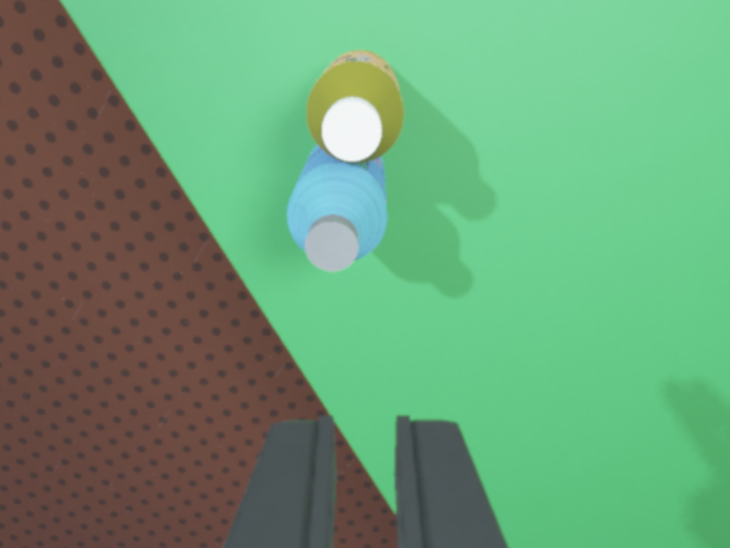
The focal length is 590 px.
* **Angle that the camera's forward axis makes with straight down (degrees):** 24
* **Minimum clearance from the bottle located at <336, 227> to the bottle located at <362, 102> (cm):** 0.4
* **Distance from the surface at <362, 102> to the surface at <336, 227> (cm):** 6.8
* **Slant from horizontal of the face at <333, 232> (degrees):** 1
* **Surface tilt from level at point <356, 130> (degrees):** 0
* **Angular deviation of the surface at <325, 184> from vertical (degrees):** 30
